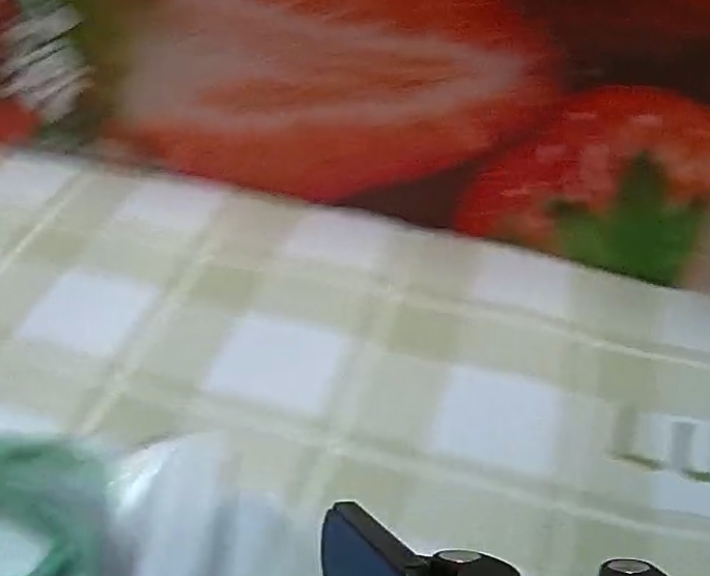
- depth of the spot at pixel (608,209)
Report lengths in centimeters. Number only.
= 25.0
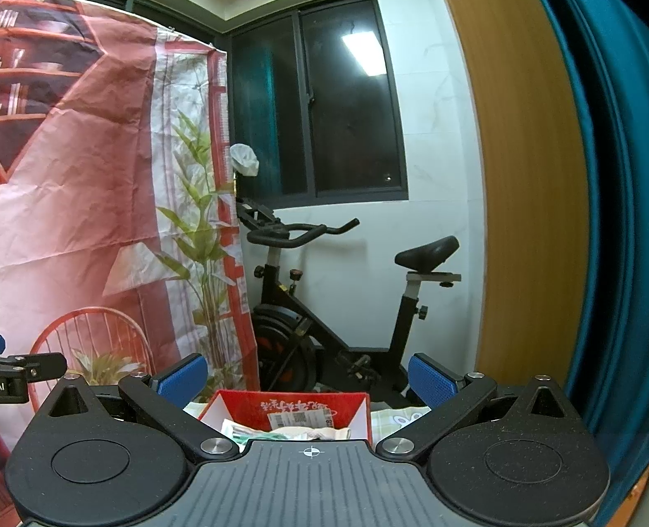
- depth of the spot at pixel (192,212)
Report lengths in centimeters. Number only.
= 95.4
